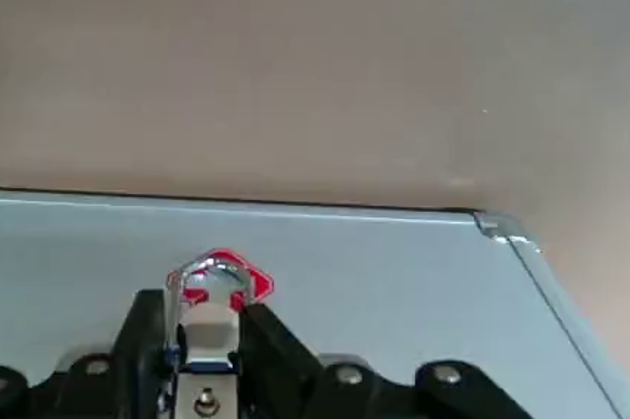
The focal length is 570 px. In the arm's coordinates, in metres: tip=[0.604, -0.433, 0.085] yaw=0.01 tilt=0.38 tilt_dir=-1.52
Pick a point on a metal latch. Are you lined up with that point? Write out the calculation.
Metal latch: at (206, 402)
Going straight down, the gripper lands at: (210, 322)
Error right in the picture ≈ 0.000 m
Error up in the picture ≈ -0.003 m
Picture right, in the arm's axes = (cos(yaw), sin(yaw)) = (cos(0.01), sin(0.01)) = (1.000, 0.010)
Picture up, in the arm's axes = (-sin(yaw), cos(yaw)) = (-0.010, 1.000)
Move = error right * picture right + error up * picture up = 0.000 * (1.000, 0.010) + (-0.003) * (-0.010, 1.000) = (0.000, -0.003) m
Target = tip + move = (0.604, -0.433) + (0.000, -0.003) = (0.604, -0.436) m
Distance to move = sqrt(0.000^2 + (-0.003)^2) = 0.003 m
Lined up (within 0.02 m)? 0.003 < 0.02, so yes
